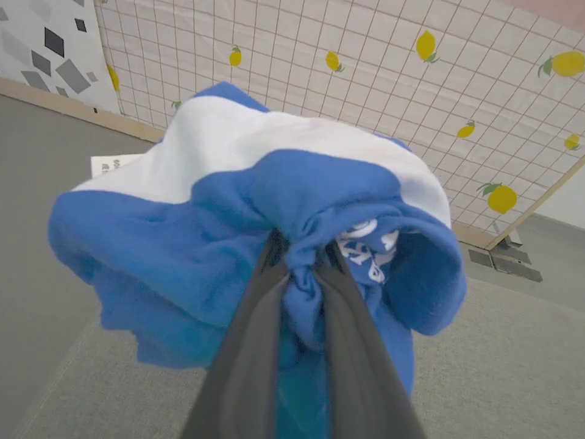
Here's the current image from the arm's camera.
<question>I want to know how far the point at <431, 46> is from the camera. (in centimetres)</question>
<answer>59.5 cm</answer>
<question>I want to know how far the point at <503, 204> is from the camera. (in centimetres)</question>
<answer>82.3 cm</answer>
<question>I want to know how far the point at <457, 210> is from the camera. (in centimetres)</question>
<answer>87.0 cm</answer>
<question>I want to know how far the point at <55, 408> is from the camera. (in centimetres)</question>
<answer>24.0 cm</answer>
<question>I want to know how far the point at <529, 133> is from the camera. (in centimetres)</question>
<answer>67.2 cm</answer>
